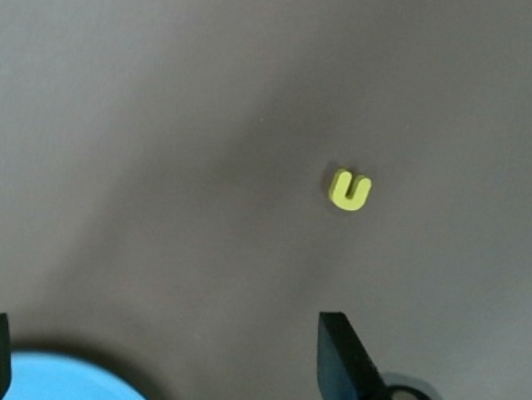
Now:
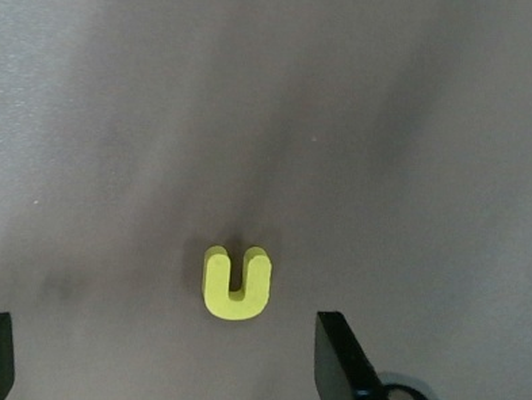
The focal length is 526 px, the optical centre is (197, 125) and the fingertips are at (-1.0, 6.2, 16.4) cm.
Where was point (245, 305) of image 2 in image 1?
[352, 203]
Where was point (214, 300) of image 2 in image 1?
[336, 196]
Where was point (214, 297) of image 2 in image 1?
[336, 195]
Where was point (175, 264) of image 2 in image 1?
[319, 172]
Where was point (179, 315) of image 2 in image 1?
[308, 205]
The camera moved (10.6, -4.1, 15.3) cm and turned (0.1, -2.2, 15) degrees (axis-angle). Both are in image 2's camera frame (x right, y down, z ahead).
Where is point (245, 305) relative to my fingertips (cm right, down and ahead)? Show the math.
Match in image 1: (352, 203)
Lens distortion: small
Corrected for the turn = (352, 203) rotated by (-0.1, 2.2, -15) degrees = (389, 159)
Parallax in y = 159 - 305 = -146 px
Pixels from centre = 159 - 125 = 34 px
Depth = (focal length * move down - pixels from centre * move ahead) / parallax = (526 * (-4.1) - 34 * 15.3) / (-146) = (-2156.6 - 520.2) / (-146) = -2676.8 / (-146) = 18.3 cm
Right of the camera = (x - centre x) * depth / focal length = (245 - 197) * 18.3 / 526 = 1.7 cm
Down from the camera = (y - centre y) * depth / focal length = (305 - 125) * 18.3 / 526 = 6.3 cm
From the fingertips = (right, down, depth) - fingertips = (1.7, 6.3, 18.3) - (-1.0, 6.2, 16.4) = (2.7, 0.1, 1.9) cm
Is that point where the fingertips would close? no
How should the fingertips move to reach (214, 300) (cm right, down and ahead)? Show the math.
Match in image 1: (336, 196)
Lens distortion: small
Corrected for the turn = (336, 196) rotated by (-0.1, 2.2, -15) degrees = (372, 156)
Parallax in x = 372 - 214 = 158 px
Pixels from centre = 372 - 197 = 175 px
Depth = (focal length * move right - pixels from centre * move ahead) / parallax = (526 * 10.6 - 175 * 15.3) / 158 = (5575.6 - 2677.5) / 158 = 2898.1 / 158 = 18.3 cm
Right of the camera = (x - centre x) * depth / focal length = (214 - 197) * 18.3 / 526 = 0.6 cm
Down from the camera = (y - centre y) * depth / focal length = (300 - 125) * 18.3 / 526 = 6.1 cm
From the fingertips = (right, down, depth) - fingertips = (0.6, 6.1, 18.3) - (-1.0, 6.2, 16.4) = (1.6, -0.1, 1.9) cm
Is that point where the fingertips would close? no
